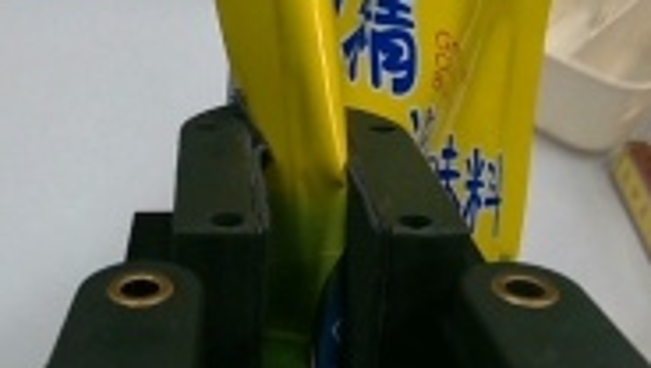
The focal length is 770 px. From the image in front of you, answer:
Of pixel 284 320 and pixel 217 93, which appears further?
pixel 217 93

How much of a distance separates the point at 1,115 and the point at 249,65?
1.037 feet

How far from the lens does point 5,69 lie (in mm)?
405

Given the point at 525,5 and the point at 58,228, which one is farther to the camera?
the point at 58,228

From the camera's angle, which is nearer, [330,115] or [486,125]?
[330,115]

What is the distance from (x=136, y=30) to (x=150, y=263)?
39.5 cm

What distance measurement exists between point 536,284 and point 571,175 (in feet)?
1.132

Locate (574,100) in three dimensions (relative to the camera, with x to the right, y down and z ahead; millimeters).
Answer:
(121, -41, 395)

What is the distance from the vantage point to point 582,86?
387 mm

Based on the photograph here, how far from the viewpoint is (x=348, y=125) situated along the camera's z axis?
0.355 feet

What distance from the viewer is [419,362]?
3.44 inches

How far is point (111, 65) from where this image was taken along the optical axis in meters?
0.420

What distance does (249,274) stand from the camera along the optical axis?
3.24 inches

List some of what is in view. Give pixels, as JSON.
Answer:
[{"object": "yellow film", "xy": [320, 12]}]

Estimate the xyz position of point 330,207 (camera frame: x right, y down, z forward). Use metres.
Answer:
(0.000, 0.003, 0.099)

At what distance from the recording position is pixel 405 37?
0.459 ft

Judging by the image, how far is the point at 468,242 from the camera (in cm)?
8.3
